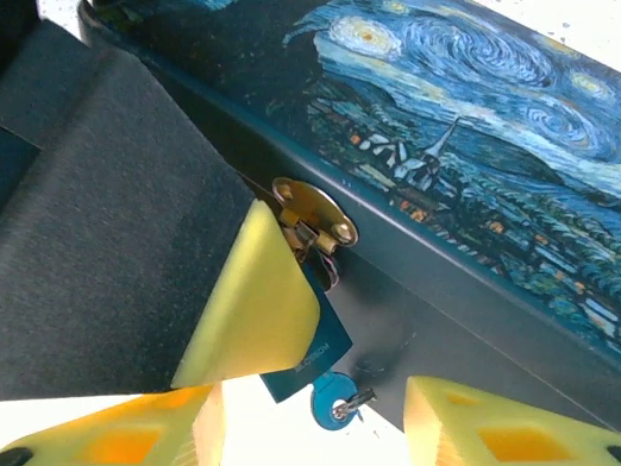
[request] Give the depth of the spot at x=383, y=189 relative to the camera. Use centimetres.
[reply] 9.4 cm
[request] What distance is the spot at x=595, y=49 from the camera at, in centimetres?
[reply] 23.5 cm
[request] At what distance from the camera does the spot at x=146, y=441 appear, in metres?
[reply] 0.073 m
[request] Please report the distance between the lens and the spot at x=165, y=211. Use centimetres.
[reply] 7.3 cm
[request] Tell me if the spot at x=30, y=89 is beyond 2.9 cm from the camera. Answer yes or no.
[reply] yes
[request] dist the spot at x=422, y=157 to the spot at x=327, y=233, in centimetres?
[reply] 2.7 cm
